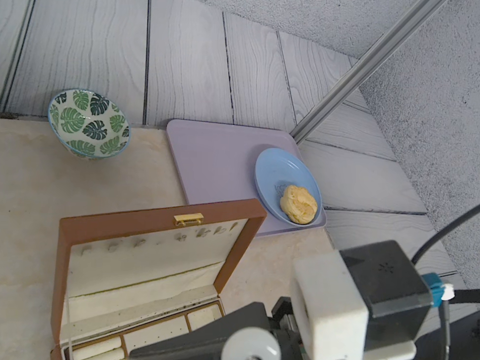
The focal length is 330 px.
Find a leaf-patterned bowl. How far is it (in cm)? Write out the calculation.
Position in the image: (88, 123)
Edges: (71, 151), (105, 97)
Apparent span = √((105 − 71)² + (151 − 97)²) = 64 px
Physical span ≈ 10.6 cm
Depth = focal length × physical span / apparent span = 330 × 10.6 / 64 = 54.7 cm
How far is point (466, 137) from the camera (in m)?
0.66
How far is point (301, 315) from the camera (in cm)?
12.8
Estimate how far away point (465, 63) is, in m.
0.66
